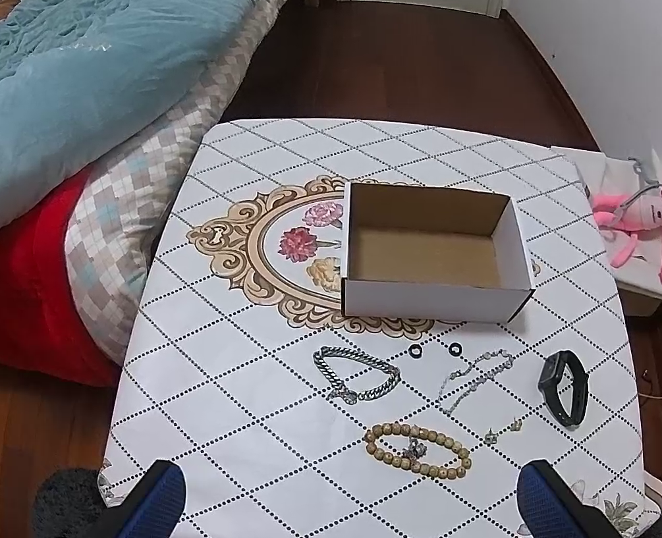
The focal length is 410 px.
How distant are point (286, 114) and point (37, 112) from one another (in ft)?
3.23

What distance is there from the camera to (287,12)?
1.87 m

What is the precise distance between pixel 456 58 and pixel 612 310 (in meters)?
1.54

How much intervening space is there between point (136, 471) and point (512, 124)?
1478 mm

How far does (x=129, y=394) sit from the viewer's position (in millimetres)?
355

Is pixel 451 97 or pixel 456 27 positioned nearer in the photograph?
pixel 451 97

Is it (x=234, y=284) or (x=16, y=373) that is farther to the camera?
(x=16, y=373)

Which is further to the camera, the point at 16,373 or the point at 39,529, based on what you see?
the point at 16,373

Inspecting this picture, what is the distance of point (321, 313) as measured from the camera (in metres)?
0.40

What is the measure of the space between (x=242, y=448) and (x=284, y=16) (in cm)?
214.9

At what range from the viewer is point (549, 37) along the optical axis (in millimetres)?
1400

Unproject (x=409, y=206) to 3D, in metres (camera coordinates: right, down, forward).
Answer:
(0.082, -0.068, 0.422)

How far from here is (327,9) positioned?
1885 millimetres

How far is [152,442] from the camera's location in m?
0.33

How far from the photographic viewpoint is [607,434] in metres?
0.32

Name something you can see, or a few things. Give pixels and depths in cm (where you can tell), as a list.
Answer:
- silver chain bracelet [356, 375]
- wooden bead bracelet [416, 449]
- black wristband [564, 387]: 34.9 cm
- white diamond-pattern cloth [247, 425]: 33.9 cm
- thin silver chain [479, 380]
- blue quilt [49, 82]: 40.8 cm

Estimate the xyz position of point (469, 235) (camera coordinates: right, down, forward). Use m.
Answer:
(0.160, -0.043, 0.450)

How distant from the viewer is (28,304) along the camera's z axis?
0.46 meters
